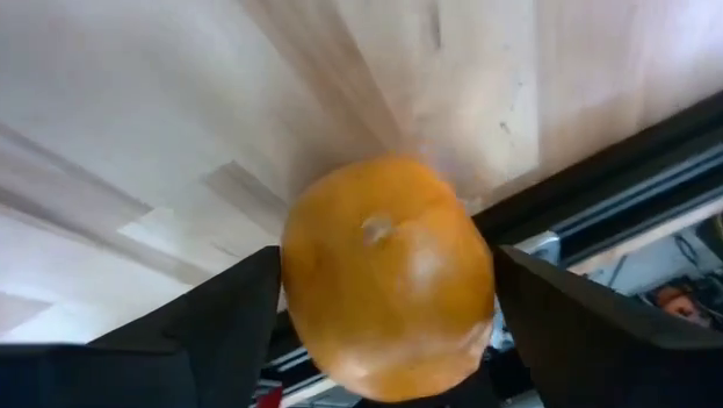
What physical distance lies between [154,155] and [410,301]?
0.242ft

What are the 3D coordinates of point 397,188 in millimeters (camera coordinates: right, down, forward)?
(9, -4, 93)

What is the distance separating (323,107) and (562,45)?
0.07m

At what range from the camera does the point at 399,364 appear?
8.7 cm

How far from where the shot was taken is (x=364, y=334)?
0.09 meters

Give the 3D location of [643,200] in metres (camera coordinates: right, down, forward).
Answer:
(0.125, -0.002, 0.165)

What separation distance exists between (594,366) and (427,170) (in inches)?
2.28

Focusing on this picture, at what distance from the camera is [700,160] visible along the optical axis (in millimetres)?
154

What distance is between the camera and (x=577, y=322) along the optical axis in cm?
7.6

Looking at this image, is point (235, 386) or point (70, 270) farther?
point (70, 270)

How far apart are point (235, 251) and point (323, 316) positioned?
0.07 meters

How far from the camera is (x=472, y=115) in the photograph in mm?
125

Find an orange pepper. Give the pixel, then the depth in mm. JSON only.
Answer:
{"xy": [389, 274], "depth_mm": 85}

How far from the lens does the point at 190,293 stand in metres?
0.07

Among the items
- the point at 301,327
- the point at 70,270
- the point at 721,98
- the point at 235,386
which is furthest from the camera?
the point at 721,98

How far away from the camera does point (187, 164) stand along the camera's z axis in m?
0.10

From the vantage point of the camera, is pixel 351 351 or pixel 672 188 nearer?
pixel 351 351

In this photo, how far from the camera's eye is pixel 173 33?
0.07 metres
